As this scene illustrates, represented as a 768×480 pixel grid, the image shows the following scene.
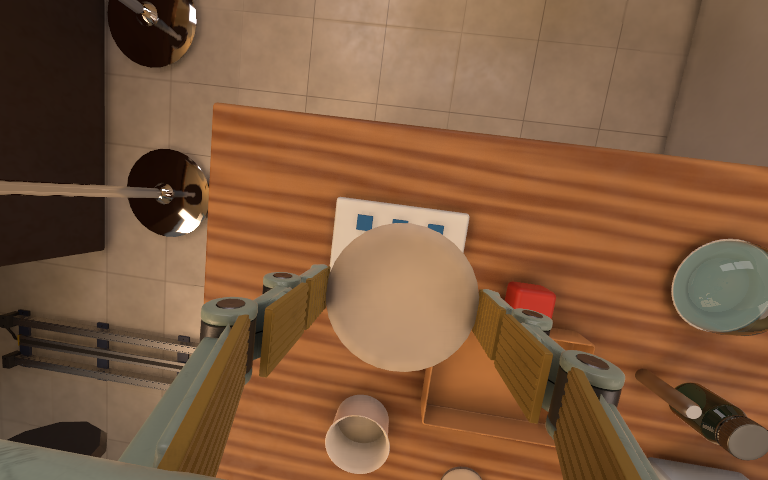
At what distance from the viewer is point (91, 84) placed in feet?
4.26

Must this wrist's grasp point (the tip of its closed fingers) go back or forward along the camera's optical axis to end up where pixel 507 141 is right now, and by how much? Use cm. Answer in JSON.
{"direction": "forward", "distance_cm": 26.3}

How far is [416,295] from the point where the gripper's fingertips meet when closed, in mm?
17

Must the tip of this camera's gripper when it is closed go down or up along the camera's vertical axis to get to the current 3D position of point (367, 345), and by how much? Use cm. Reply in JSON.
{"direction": "down", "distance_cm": 3.1}

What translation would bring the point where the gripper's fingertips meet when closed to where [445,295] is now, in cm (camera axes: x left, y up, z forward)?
(-3.2, 0.6, 0.8)

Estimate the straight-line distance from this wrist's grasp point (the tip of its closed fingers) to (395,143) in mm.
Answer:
342

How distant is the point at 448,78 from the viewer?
4.106 ft

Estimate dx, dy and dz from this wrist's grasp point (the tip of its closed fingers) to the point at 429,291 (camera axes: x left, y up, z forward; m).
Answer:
(-0.021, 0.009, 0.009)

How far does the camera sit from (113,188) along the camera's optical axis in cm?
111.4

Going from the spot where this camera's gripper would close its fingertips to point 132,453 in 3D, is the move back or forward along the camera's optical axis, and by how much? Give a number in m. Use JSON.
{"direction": "back", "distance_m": 0.133}

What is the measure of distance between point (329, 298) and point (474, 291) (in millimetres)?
103

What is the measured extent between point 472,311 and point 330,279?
103 mm

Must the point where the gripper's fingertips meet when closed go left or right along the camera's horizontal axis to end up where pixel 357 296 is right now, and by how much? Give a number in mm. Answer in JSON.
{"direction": "left", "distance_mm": 30}

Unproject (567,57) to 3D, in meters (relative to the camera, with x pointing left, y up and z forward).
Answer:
(-0.765, 0.761, 1.208)

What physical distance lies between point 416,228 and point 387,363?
101 mm

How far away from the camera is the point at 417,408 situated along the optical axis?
0.53 meters

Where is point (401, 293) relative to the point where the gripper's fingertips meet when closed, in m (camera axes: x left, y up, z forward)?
(-0.001, 0.007, 0.011)

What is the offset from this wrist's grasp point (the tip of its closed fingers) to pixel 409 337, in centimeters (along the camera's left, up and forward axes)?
(-0.7, -2.5, 1.4)

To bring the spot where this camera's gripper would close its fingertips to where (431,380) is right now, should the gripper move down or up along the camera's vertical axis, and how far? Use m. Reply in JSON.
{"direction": "down", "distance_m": 0.204}

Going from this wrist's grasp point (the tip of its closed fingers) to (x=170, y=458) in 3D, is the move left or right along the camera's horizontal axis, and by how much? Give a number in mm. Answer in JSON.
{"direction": "left", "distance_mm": 50}
